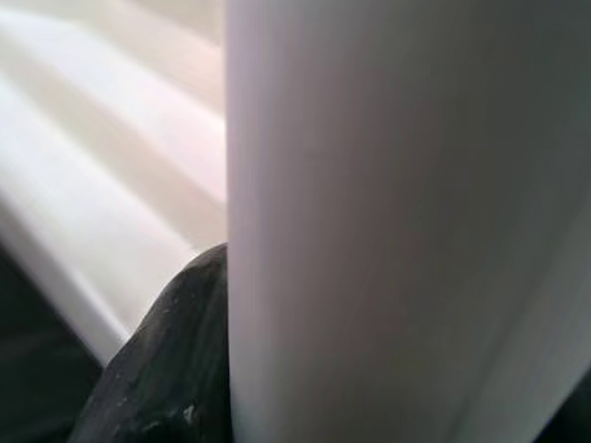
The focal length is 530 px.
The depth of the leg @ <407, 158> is 4.9 cm.
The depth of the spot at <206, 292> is 6.6 cm.
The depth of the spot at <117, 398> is 5.9 cm.
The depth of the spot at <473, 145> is 4.6 cm.
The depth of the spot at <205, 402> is 5.8 cm.
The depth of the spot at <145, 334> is 6.5 cm.
